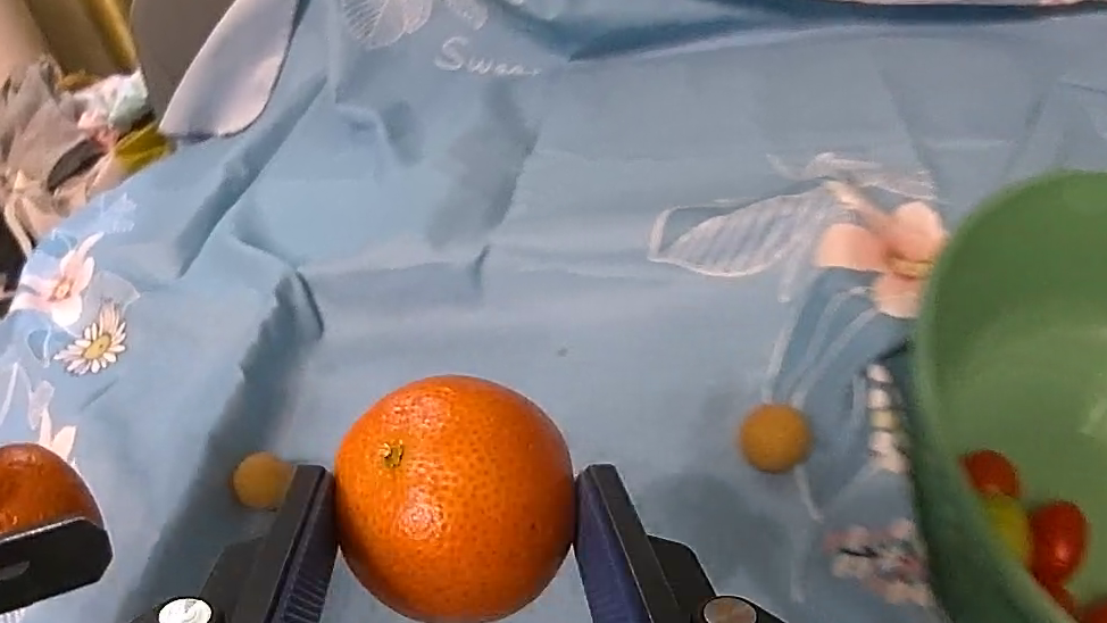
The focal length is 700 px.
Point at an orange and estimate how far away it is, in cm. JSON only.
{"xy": [454, 501], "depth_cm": 10.5}
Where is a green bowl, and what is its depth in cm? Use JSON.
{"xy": [1031, 251], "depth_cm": 19.9}
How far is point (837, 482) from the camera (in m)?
0.21
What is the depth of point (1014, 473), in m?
0.18
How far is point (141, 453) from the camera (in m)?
0.34
